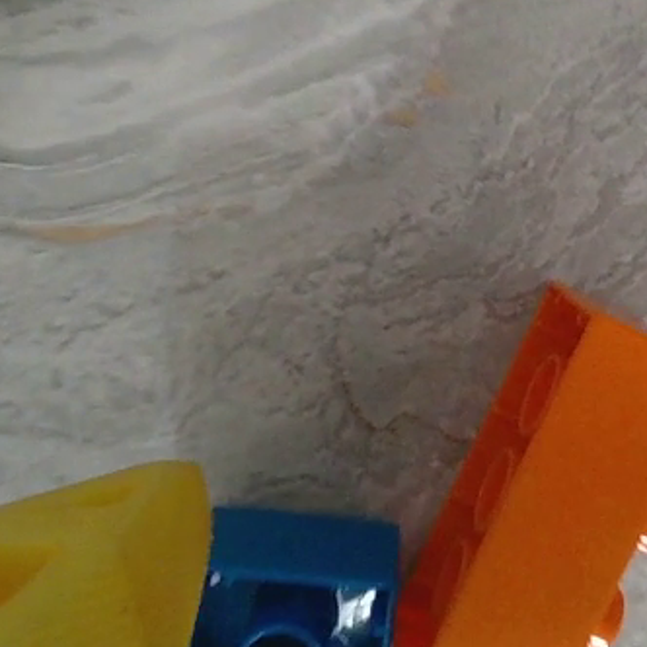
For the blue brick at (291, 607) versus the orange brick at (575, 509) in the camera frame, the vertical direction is down.
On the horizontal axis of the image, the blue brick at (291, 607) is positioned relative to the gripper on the left.
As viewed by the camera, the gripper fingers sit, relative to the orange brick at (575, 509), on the left.
